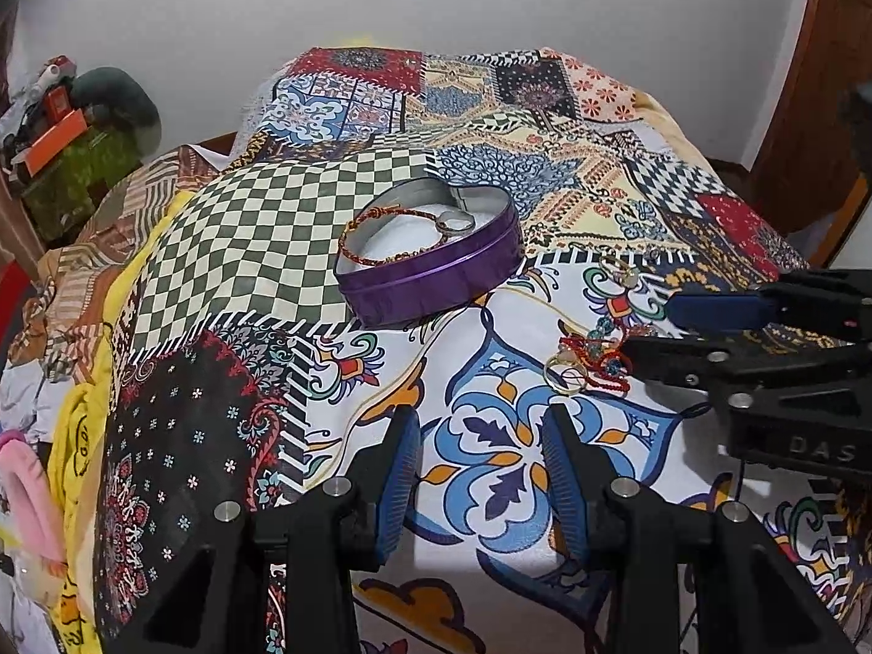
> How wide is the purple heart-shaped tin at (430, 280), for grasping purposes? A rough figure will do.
10cm
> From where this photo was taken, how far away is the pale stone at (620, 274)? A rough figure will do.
20cm
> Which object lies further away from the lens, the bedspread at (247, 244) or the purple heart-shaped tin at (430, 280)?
the bedspread
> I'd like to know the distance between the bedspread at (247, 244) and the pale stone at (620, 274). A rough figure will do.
24cm
